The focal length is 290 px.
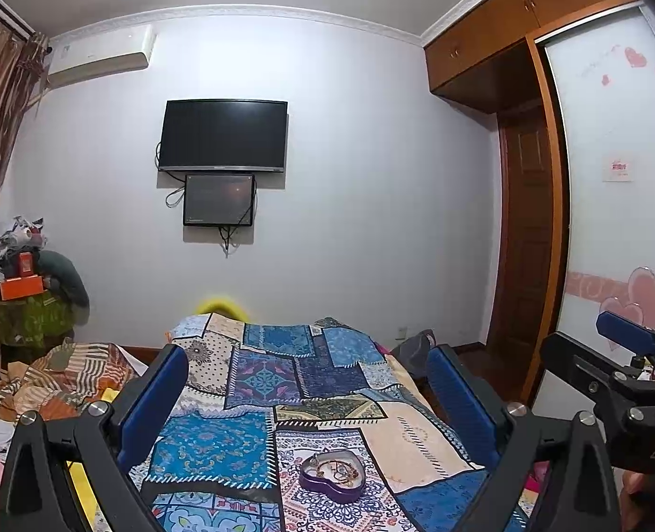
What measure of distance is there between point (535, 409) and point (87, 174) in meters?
2.858

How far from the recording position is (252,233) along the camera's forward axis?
1654mm

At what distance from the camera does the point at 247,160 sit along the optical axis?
1.519 meters

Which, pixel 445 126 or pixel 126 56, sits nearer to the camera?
pixel 126 56

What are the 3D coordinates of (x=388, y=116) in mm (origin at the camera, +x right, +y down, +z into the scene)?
(434, -1022, 1789)

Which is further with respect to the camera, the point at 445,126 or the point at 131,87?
the point at 445,126

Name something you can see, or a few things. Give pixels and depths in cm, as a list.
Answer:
- tin [331, 486]: 33.6 cm

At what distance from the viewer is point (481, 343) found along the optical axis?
7.324ft

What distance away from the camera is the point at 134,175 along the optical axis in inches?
55.45

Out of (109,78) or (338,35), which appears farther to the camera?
(338,35)

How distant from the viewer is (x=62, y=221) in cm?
128.6

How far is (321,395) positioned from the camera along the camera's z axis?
0.746 m

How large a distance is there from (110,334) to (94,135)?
131.9cm

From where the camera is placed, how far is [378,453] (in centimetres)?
45.5

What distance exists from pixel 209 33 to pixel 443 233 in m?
2.193

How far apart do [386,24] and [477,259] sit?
1.999 m

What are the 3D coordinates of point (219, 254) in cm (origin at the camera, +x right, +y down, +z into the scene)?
(-62.9, -6.8, 161.7)

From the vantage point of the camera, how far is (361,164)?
1.780m
